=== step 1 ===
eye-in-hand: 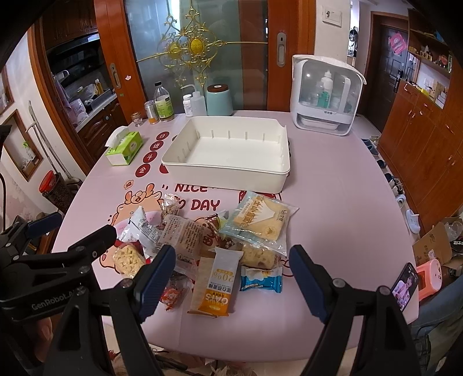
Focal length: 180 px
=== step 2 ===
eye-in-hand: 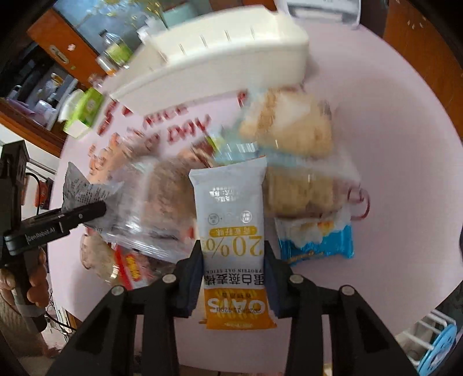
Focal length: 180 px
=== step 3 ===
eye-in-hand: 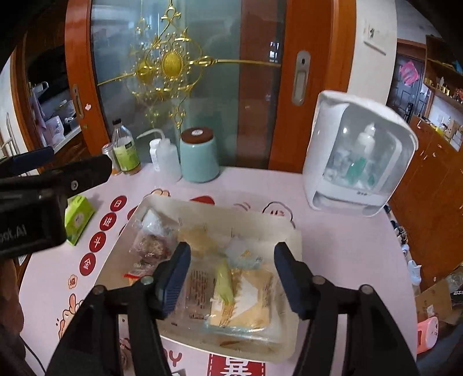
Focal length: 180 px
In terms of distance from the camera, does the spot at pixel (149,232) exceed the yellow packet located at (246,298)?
yes
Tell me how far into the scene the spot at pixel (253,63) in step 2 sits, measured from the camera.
About 0.176 m from the camera.
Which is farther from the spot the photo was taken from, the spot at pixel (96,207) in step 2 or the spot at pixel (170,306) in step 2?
The spot at pixel (96,207) in step 2, by depth.
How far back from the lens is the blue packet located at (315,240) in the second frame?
The depth is 0.145 m.
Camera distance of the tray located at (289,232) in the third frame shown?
Its depth is about 0.324 m.
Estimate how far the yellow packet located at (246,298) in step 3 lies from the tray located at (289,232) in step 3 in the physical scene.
Roughly 0.150 m in a straight line.
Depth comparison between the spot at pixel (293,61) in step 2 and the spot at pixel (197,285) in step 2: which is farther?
The spot at pixel (293,61) in step 2 lies farther out.
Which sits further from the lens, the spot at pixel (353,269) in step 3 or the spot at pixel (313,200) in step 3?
The spot at pixel (313,200) in step 3 is the farther one.
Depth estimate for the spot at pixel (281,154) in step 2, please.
0.152 m from the camera.
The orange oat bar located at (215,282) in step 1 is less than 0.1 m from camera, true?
no
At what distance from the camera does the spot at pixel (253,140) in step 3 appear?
The camera is 0.541 m from the spot at pixel (253,140) in step 3.
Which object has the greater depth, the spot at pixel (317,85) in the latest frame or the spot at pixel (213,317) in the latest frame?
The farther one is the spot at pixel (317,85) in the latest frame.
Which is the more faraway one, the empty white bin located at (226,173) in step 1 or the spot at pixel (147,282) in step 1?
It's the empty white bin located at (226,173) in step 1.
